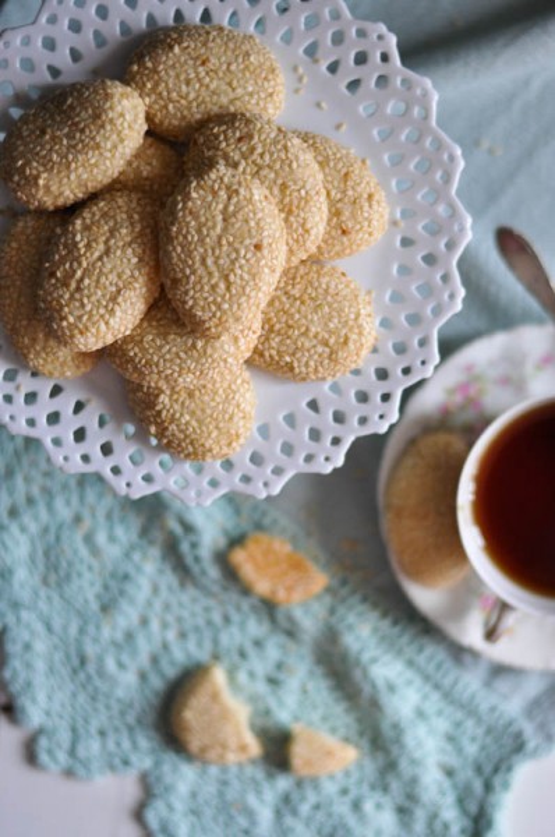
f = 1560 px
1. depth from camera for the sesame seed cookie near (221, 250)
[A] 0.314 metres
[B] 1.055 metres
[C] 0.575 metres
C
2. How far does the camera sit from point (458, 406)?
[A] 0.342 metres
[B] 1.383 metres
[C] 0.687 metres
[D] 0.170 metres
C
3. From the camera's point of view, is point (98, 703) more than 0.39 metres away?
[A] Yes
[B] No
A
4. Estimate the distance between the camera and point (470, 42).
[A] 0.304 metres
[B] 0.661 metres
B
5. Need depth of point (233, 134) from the camera.
[A] 0.582 metres
[B] 0.403 metres
A
6. How far does the sesame seed cookie near (221, 250) sit from point (233, 134)?
[A] 0.045 metres
[B] 0.110 metres
[C] 0.070 metres
[D] 0.172 metres
A
